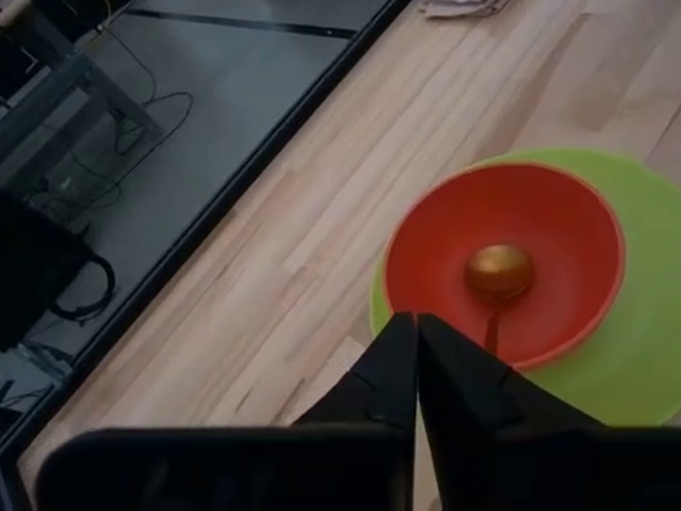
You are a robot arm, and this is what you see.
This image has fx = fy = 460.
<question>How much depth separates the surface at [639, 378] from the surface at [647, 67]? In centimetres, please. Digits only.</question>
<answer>13.4</answer>
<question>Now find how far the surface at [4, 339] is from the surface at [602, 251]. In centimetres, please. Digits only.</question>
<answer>248.1</answer>
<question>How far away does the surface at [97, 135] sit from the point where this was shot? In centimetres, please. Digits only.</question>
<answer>287.1</answer>
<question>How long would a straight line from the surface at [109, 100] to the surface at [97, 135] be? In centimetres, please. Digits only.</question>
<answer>26.4</answer>
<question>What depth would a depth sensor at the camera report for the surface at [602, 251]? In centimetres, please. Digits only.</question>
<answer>27.2</answer>
